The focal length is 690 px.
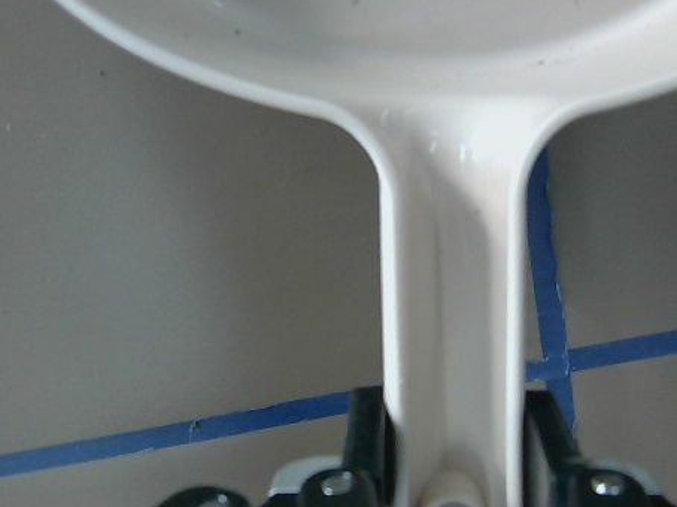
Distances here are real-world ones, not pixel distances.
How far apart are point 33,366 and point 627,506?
217mm

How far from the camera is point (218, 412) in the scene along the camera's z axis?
10.13 inches

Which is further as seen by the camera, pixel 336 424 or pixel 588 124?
pixel 336 424

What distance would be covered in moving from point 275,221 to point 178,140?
0.040m

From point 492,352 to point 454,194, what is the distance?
3.5cm

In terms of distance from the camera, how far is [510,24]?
18.5cm

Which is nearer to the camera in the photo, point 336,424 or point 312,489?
point 312,489

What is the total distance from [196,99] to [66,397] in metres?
0.118

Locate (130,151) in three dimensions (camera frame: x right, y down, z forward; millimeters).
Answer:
(-67, -33, 231)

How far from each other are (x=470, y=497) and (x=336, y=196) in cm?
11.9

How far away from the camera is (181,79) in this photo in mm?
224

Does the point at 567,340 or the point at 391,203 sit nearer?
the point at 391,203

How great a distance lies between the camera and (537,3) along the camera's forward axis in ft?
0.604

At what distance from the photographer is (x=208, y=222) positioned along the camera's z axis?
23.7 centimetres

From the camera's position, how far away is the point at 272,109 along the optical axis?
0.226 meters

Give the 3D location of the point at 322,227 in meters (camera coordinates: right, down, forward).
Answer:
(-0.005, -0.009, 0.236)

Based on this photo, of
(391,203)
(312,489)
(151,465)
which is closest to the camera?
(312,489)

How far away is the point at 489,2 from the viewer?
0.185 meters

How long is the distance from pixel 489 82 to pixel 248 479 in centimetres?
17.5

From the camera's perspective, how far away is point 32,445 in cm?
26.4

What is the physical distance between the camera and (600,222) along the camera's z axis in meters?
0.231

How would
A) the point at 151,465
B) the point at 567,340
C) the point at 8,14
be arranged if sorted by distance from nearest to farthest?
the point at 8,14
the point at 567,340
the point at 151,465

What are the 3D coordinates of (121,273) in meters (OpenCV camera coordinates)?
(-0.074, 0.007, 0.243)
